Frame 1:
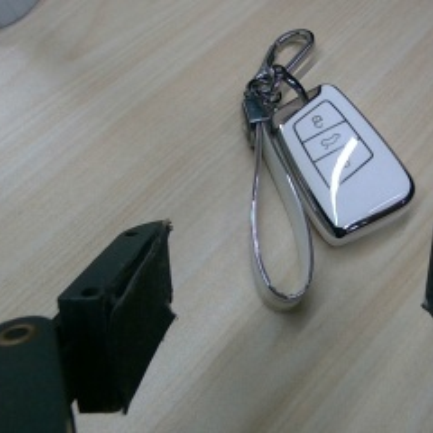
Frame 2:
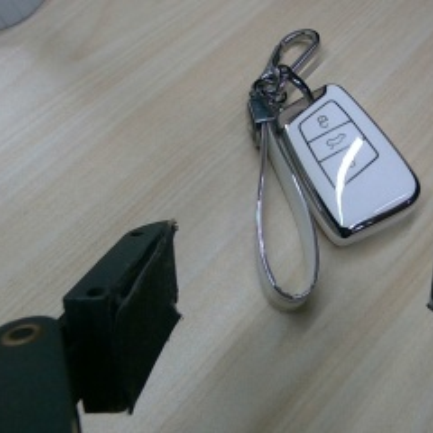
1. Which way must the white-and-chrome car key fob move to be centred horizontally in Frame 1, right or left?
left
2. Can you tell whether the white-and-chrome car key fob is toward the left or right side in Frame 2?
right
